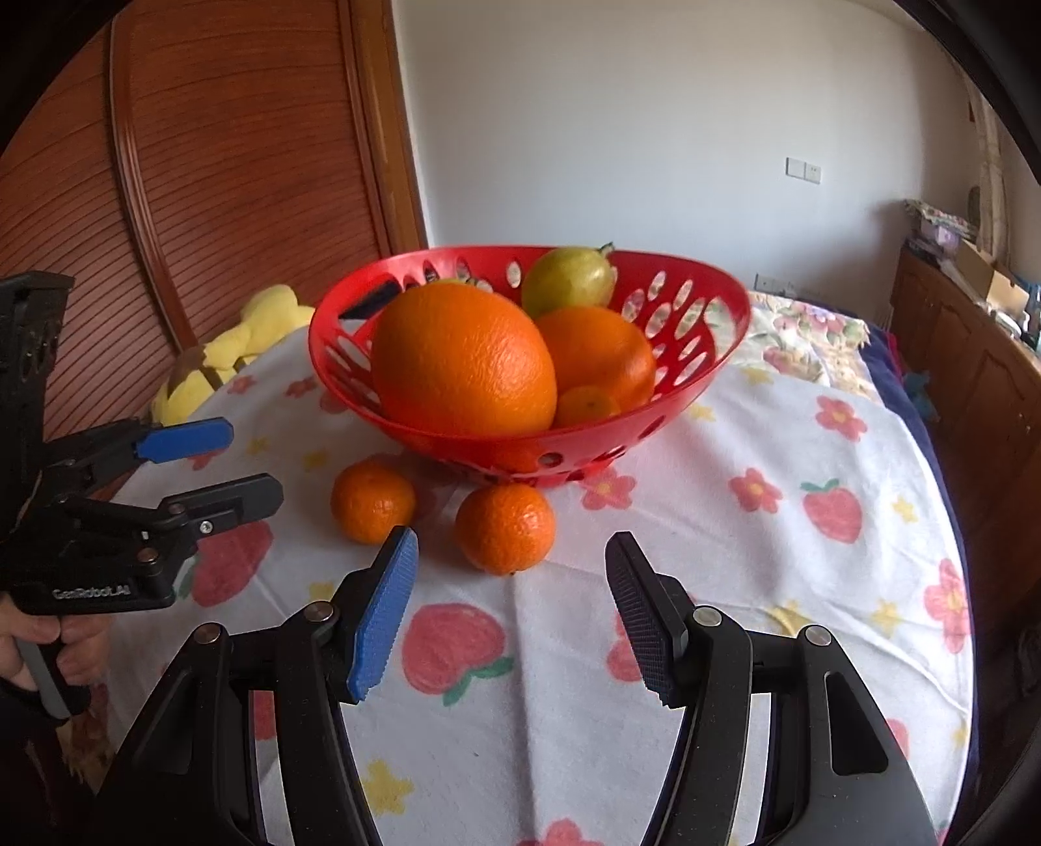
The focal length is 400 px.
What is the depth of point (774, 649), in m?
0.062
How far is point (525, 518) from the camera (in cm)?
16.8
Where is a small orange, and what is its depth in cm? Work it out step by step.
Location: (504, 524)
Edge pixels: (455, 536), (555, 522)
Size in pixels = √((555 − 455)² + (536 − 522)²) = 101 px
True size ≈ 4.4 cm
Distance from the camera = focal length × true size ÷ size in pixels = 400 × 4.4 ÷ 101 = 17.4 cm
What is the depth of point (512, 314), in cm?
16.7
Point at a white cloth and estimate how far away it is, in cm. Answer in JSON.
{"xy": [554, 747], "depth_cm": 12.4}
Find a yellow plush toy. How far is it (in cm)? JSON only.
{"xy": [272, 312], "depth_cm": 57.7}
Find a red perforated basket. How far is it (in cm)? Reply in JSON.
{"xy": [691, 310], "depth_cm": 23.0}
